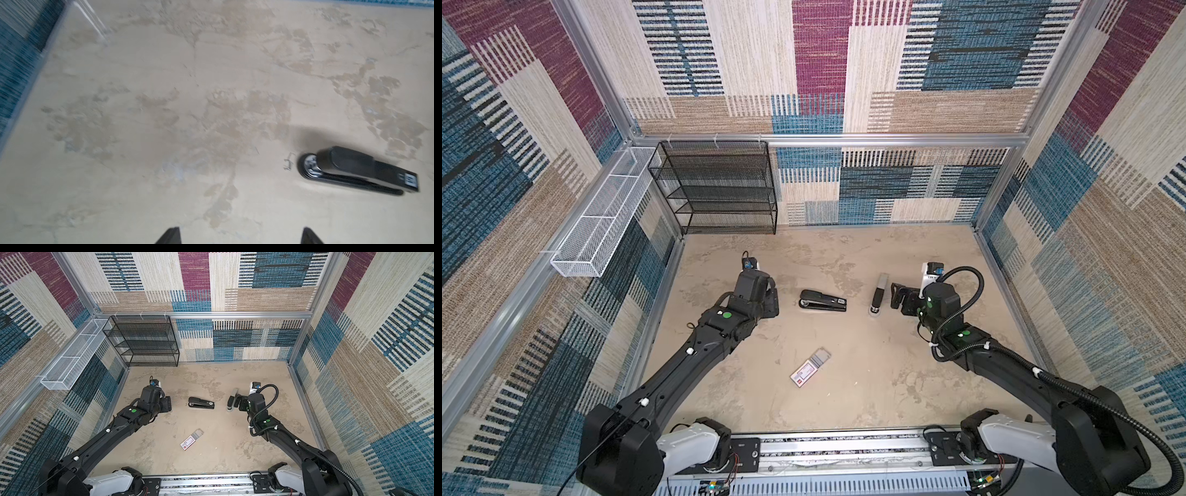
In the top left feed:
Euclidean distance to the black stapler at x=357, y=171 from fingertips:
18.2 cm
